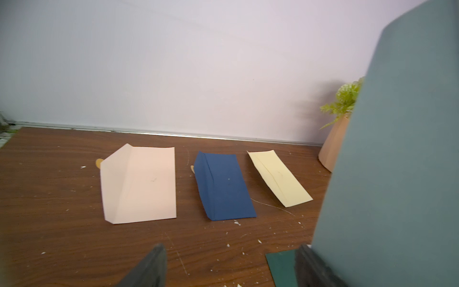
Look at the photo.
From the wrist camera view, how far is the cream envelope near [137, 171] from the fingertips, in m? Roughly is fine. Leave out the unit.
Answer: 0.38
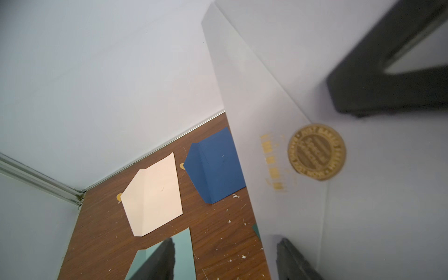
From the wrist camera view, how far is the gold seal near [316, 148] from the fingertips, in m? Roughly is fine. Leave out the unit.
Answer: 0.07
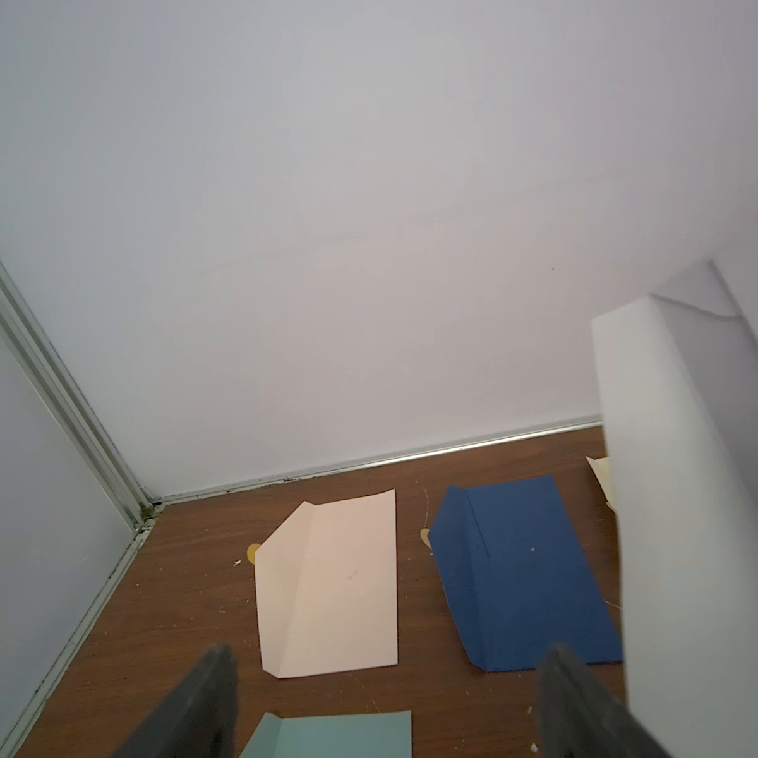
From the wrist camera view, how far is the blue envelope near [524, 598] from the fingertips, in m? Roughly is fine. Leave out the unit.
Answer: 0.34
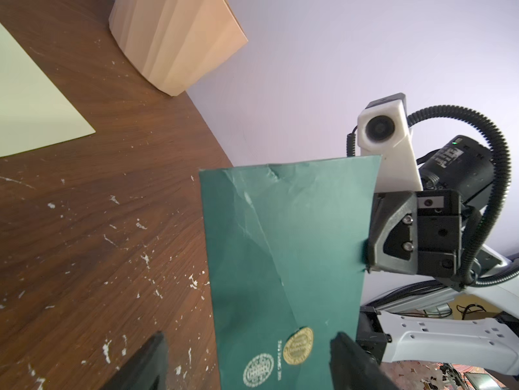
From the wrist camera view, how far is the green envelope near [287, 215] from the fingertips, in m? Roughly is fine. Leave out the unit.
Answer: 0.05
